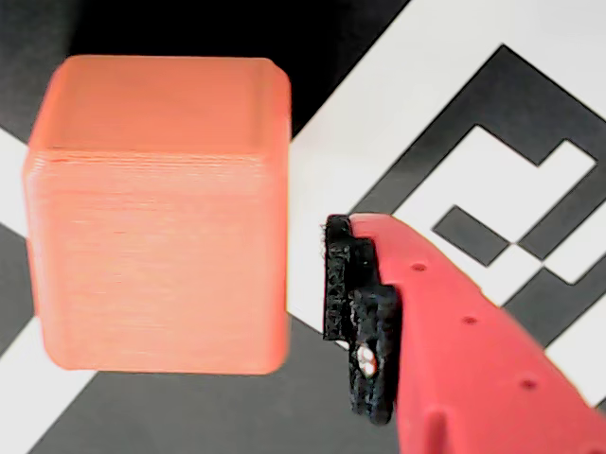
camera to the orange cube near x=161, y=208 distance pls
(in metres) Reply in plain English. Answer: From where the picture was taken, the orange cube near x=161, y=208 is about 0.086 metres away.
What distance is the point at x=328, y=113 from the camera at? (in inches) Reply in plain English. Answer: The camera sees the point at x=328, y=113 at a depth of 4.5 inches.
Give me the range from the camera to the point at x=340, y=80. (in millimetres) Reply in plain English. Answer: Looking through the camera, the point at x=340, y=80 is about 112 millimetres away.
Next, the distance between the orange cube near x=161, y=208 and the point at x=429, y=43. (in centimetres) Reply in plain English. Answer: Taking depth into account, the orange cube near x=161, y=208 and the point at x=429, y=43 are 5.6 centimetres apart.
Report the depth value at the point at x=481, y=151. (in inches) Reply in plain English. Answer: Along the camera's viewing axis, the point at x=481, y=151 is 4.6 inches out.
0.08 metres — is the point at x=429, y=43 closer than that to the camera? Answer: No
